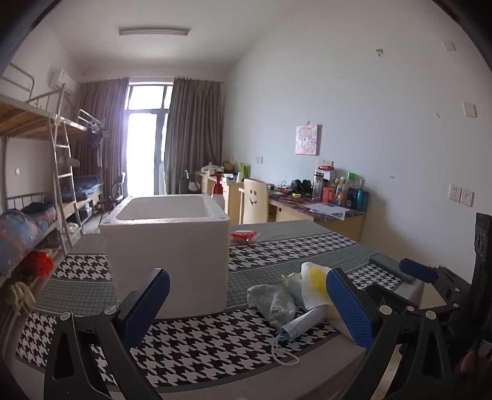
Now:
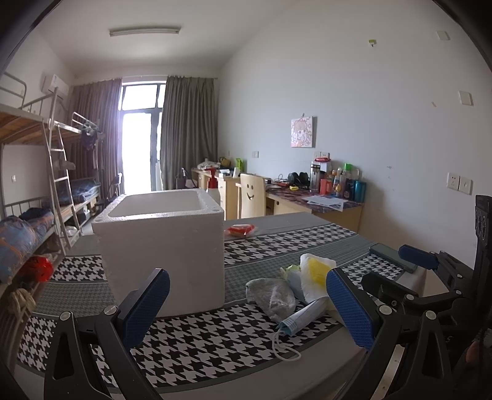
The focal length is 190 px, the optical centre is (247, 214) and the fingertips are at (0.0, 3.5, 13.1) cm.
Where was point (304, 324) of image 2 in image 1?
[303, 331]
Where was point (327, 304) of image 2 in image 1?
[326, 312]
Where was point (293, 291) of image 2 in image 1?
[293, 298]
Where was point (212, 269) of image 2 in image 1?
[216, 274]
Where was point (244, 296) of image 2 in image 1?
[246, 301]
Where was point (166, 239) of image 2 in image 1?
[172, 244]
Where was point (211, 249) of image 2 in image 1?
[216, 256]
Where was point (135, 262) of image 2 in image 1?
[141, 265]
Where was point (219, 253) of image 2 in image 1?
[224, 259]
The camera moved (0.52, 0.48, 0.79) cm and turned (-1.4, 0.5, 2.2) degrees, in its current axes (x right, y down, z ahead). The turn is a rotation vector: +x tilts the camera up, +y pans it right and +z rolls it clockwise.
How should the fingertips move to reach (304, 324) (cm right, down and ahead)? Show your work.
In image 1: (303, 331)
Lens distortion: too large to triangulate
Estimated depth ≈ 21.3 cm
Right of the camera ≈ 7.6 cm
Down from the camera ≈ 14.6 cm
Offset = (right, down, depth) - fingertips = (7.6, 14.6, 21.3) - (0.0, 3.5, 13.1) = (7.6, 11.1, 8.2) cm
Would closing now pinch that exact spot? no
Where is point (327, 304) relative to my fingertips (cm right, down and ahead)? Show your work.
In image 1: (326, 312)
Lens distortion: too large to triangulate
Estimated depth ≈ 23.8 cm
Right of the camera ≈ 11.6 cm
Down from the camera ≈ 13.1 cm
Offset = (right, down, depth) - fingertips = (11.6, 13.1, 23.8) - (0.0, 3.5, 13.1) = (11.6, 9.6, 10.7) cm
Would closing now pinch that exact spot? no
